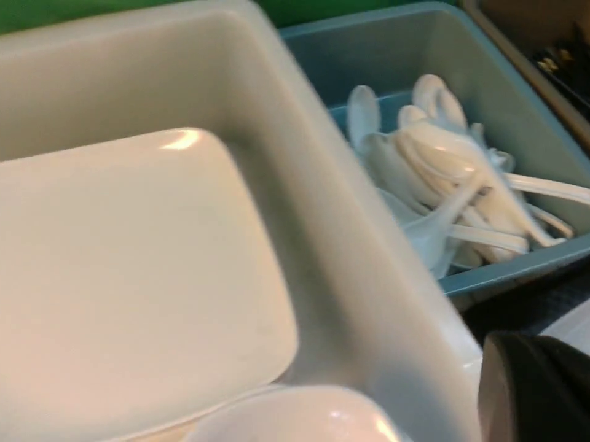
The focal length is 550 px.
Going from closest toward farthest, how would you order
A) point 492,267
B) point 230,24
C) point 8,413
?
point 8,413 → point 492,267 → point 230,24

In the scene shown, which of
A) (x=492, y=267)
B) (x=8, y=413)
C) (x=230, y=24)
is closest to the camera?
(x=8, y=413)

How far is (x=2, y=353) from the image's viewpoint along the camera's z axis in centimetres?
37.5

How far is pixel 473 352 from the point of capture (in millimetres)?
318

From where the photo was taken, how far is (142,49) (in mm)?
470

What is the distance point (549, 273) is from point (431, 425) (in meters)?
0.22

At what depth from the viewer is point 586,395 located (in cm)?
8.9

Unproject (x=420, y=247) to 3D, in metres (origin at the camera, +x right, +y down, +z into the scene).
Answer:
(0.105, 0.022, 0.460)

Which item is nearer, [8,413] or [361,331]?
[8,413]

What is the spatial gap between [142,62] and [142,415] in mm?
287

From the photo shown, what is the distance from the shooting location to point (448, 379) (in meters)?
0.33

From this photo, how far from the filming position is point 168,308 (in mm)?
398

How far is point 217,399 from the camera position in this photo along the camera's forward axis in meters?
0.36

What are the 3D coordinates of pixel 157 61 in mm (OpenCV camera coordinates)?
(-117, -136, 481)

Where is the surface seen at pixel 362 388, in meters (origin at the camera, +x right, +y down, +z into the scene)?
(0.054, 0.134, 0.440)

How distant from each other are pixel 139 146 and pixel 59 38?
10.1 cm

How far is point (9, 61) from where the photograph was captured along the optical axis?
43.6cm

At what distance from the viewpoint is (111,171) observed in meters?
0.46

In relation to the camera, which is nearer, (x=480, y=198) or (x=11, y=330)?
(x=11, y=330)

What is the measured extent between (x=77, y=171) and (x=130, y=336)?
5.87 inches

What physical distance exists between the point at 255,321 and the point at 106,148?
7.65 inches

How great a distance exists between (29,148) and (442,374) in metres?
0.39

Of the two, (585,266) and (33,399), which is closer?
(33,399)
